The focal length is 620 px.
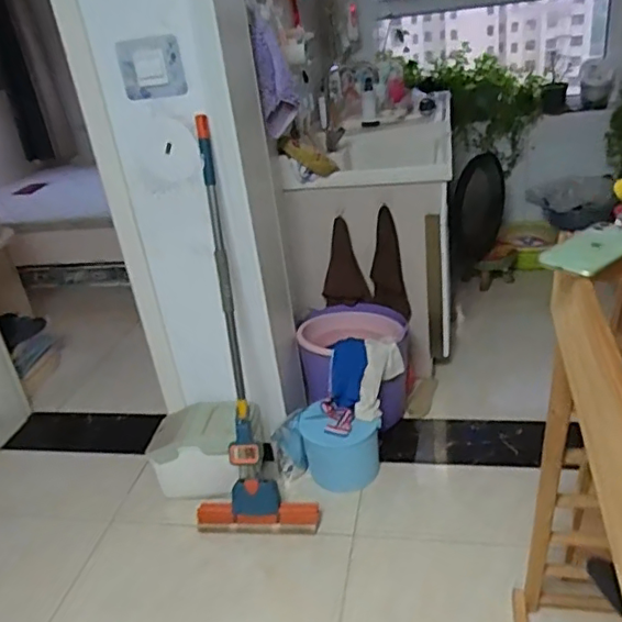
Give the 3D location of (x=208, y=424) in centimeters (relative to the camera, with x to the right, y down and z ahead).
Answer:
(-32.5, 36.0, 195.5)

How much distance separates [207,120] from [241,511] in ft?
3.738

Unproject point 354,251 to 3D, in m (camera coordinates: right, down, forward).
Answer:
(0.165, -0.227, 2.345)

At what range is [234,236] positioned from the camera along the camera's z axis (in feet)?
5.883

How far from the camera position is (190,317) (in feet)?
6.668

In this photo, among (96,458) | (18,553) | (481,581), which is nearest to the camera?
(481,581)

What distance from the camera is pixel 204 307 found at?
6.589 feet

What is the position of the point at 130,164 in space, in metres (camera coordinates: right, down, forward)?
(-0.528, -0.428, 1.803)

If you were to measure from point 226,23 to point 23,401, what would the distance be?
165.5 centimetres

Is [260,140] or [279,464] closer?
[260,140]

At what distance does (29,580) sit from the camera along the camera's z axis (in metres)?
1.791

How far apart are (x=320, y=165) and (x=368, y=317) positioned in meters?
0.562

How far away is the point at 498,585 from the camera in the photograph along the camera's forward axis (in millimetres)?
1665

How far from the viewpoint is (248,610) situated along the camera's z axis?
5.390 feet

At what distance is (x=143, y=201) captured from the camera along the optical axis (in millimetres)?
1839

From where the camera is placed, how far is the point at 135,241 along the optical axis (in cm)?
192.5

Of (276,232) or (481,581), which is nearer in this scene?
(481,581)

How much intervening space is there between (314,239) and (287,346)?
47.0 cm

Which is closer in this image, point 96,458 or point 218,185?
point 218,185

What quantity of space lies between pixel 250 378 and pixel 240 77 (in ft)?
2.945

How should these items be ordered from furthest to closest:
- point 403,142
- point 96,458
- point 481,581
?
point 403,142
point 96,458
point 481,581

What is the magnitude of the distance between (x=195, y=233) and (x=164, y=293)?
24.4cm

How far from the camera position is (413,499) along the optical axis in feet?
6.668
